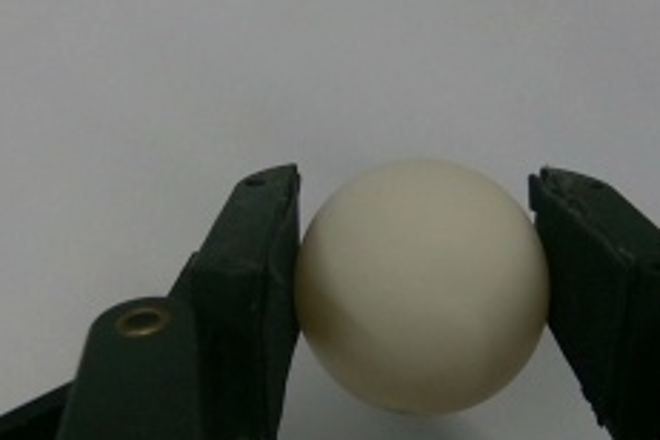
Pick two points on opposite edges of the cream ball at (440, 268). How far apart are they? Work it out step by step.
Real size ≈ 3.6 cm
Opposite edges: (332, 377), (511, 198)
Size in pixels = √((511 − 332)² + (377 − 198)²) = 253 px
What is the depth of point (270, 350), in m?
0.07
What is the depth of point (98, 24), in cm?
17.6
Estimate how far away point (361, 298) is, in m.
0.08
